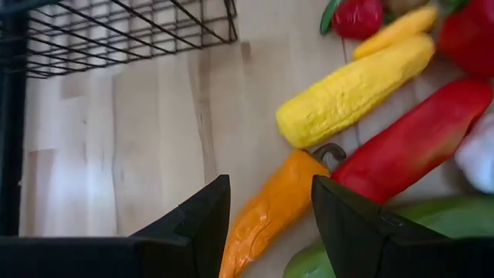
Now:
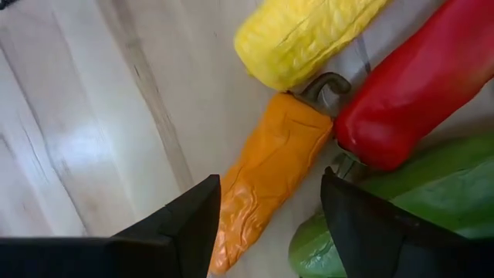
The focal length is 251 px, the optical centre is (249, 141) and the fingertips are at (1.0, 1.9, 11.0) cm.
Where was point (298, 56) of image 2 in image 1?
[314, 128]
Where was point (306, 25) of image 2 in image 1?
[321, 111]
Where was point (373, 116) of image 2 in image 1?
[357, 174]
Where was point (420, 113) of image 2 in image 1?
[387, 177]
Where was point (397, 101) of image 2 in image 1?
[372, 167]
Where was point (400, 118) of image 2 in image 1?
[374, 178]
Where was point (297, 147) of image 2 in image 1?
[304, 186]
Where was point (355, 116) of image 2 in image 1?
[345, 173]
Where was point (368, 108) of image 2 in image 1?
[354, 169]
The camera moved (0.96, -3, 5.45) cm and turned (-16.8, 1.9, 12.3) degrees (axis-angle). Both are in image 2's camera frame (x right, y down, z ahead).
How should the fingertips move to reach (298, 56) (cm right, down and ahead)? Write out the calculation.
Same point in image 1: (314, 128)
Lens distortion: small
With the camera's turn undone = (314, 128) rotated by (16.8, -1.9, -12.3) degrees = (297, 38)
Disparity in y = 38 - 56 = -18 px
Pixels from centre = 38 - 141 = -103 px
Depth = (focal length * move down - pixels from centre * move ahead) / disparity = (251 * (-3) - (-103) * 5.45) / (-18) = (-753 - (-561.35)) / (-18) = -191.65 / (-18) = 10.6 cm
Right of the camera = (x - centre x) * depth / focal length = (298 - 249) * 10.6 / 251 = 2.1 cm
Down from the camera = (y - centre y) * depth / focal length = (56 - 141) * 10.6 / 251 = -3.6 cm
Offset = (right, down, depth) - fingertips = (2.1, -3.6, 10.6) - (1.0, 1.9, 11.0) = (1.1, -5.5, -0.4) cm
Would the fingertips close on that exact spot? no
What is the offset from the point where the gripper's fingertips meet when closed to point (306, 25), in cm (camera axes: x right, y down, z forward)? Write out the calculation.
Same point in image 1: (321, 111)
Lens distortion: small
With the camera's turn undone = (321, 111) rotated by (16.8, -1.9, -12.3) degrees = (301, 17)
Disparity in y = 17 - 25 = -8 px, too small to triangulate
Depth ~ 9.8 cm
Right of the camera = (x - centre x) * depth / focal length = (306 - 249) * 9.8 / 251 = 2.2 cm
Down from the camera = (y - centre y) * depth / focal length = (25 - 141) * 9.8 / 251 = -4.5 cm
Offset = (right, down, depth) - fingertips = (2.2, -4.5, 9.8) - (1.0, 1.9, 11.0) = (1.2, -6.4, -1.2) cm
Would the fingertips close on that exact spot? no
